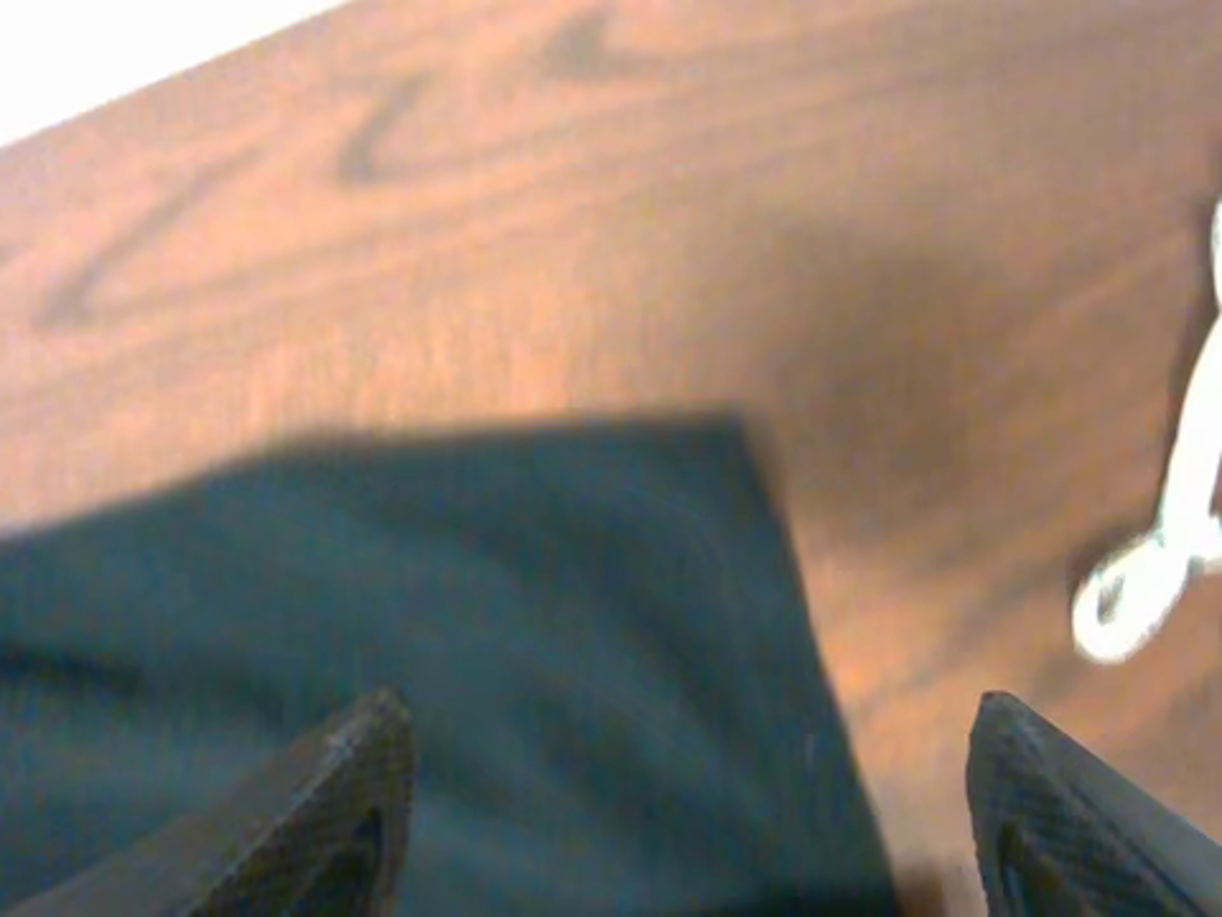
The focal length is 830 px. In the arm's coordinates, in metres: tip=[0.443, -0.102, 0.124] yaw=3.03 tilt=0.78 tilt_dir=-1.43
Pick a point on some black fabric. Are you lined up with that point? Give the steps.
Black fabric: at (540, 576)
Going straight down, the gripper lands at: (813, 743)
Error right in the picture ≈ -0.079 m
Error up in the picture ≈ 0.048 m
Picture right, in the arm's axes = (cos(yaw), sin(yaw)) = (cos(3.03), sin(3.03)) = (-0.994, 0.111)
Picture up, in the arm's axes = (-sin(yaw), cos(yaw)) = (-0.111, -0.994)
Move = error right × picture right + error up × picture up = -0.079 × (-0.994, 0.111) + 0.048 × (-0.111, -0.994) = (0.073, -0.056) m
Target = tip + move = (0.443, -0.102) + (0.073, -0.056) = (0.516, -0.158) m
Length of the move = √(0.073² + (-0.056)²) = 0.092 m
Lined up (within 0.02 m)? 0.092 ≥ 0.02, so no
